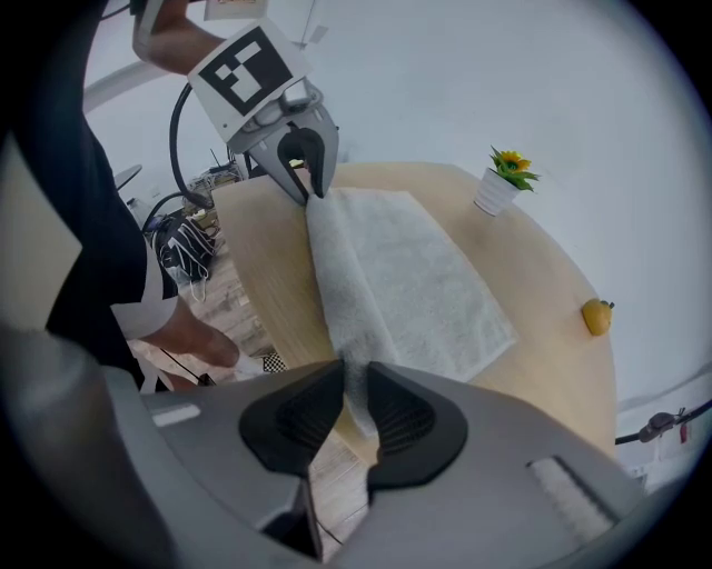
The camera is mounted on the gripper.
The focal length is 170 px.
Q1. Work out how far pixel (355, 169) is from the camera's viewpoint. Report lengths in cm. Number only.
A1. 34.1

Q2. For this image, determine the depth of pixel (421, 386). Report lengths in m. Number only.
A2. 0.070

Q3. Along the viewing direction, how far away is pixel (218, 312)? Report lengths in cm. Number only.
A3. 81.7

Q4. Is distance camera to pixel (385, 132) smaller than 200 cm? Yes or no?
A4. yes

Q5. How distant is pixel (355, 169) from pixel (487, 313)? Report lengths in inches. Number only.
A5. 14.8

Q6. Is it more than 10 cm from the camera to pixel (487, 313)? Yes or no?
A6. yes

